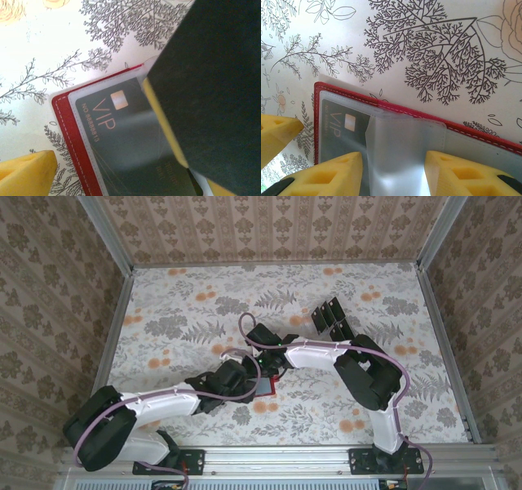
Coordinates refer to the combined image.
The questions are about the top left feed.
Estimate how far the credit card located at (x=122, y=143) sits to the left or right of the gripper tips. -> The sideways correction needed to align the end effector with the credit card located at (x=122, y=143) is 0.008 m left.
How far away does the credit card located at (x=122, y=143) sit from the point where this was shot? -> Measured from the camera, the credit card located at (x=122, y=143) is 0.100 m away.
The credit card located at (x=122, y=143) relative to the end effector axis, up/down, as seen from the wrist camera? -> In the gripper's frame, the credit card located at (x=122, y=143) sits relative to its pointing line, up or down, at 0.003 m up.
